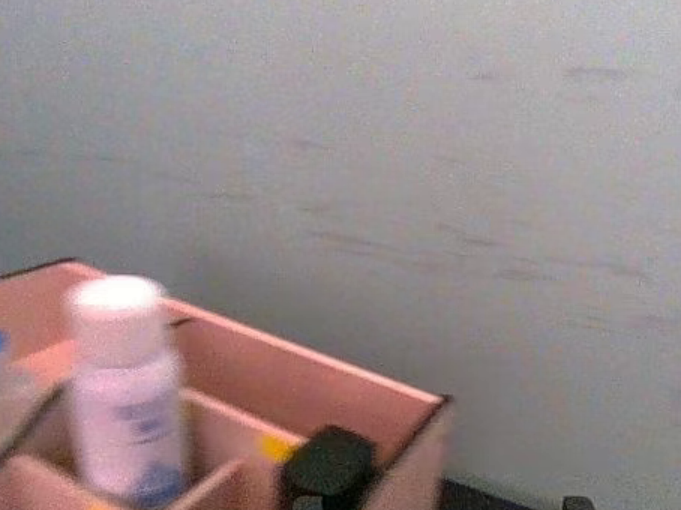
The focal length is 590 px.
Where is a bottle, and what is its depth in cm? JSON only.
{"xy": [126, 366], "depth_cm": 23.7}
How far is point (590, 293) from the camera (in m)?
0.374
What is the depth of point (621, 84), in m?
0.321
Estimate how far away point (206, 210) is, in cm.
45.1
